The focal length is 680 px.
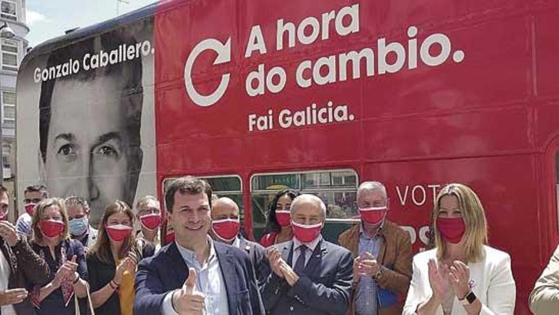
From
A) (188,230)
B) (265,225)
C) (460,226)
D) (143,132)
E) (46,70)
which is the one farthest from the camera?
(46,70)

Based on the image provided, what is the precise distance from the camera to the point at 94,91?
718 cm

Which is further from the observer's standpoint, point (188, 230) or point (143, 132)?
point (143, 132)

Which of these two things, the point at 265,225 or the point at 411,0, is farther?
the point at 265,225

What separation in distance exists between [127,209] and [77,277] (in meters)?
0.55

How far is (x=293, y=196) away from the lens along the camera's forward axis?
491 centimetres

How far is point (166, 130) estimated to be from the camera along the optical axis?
6.27 metres

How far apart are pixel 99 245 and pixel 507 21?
291cm

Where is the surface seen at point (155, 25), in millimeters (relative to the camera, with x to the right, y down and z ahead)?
(-1177, -1258, 6488)

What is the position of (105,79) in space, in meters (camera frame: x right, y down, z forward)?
(-1.81, -0.80, 7.06)

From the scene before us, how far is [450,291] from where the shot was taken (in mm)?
3119

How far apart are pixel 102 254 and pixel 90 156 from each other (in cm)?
289

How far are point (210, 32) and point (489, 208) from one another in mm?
2982

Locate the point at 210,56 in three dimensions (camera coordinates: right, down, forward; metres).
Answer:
(-0.59, -0.86, 5.83)

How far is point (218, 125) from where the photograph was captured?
18.8 ft

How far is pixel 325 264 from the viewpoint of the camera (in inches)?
150

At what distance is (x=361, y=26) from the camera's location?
4.65 m

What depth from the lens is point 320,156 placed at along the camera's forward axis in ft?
15.9

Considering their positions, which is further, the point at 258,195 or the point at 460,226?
the point at 258,195

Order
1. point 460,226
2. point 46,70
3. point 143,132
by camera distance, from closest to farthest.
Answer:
point 460,226 → point 143,132 → point 46,70

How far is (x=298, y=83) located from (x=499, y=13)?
162cm

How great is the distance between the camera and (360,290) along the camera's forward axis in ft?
13.8

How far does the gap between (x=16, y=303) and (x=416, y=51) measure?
2.92 meters
